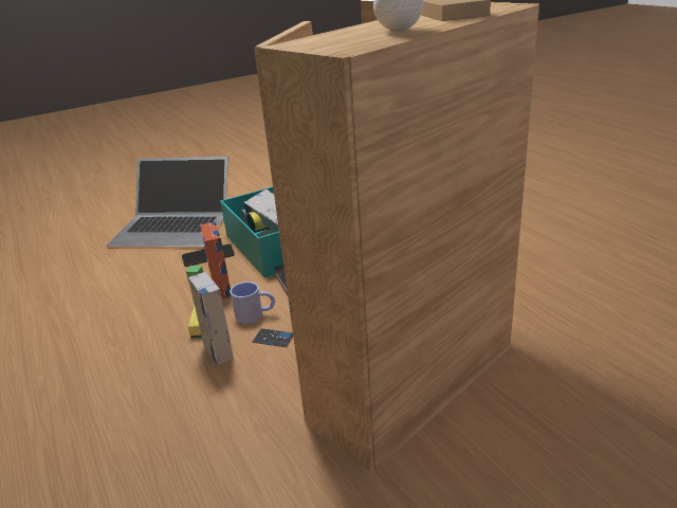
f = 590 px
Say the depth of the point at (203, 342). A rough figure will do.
Approx. 4 ft.
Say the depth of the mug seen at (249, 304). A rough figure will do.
Approx. 5 ft.
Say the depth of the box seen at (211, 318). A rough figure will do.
Approx. 4 ft.
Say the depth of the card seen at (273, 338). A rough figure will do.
Approx. 4 ft.
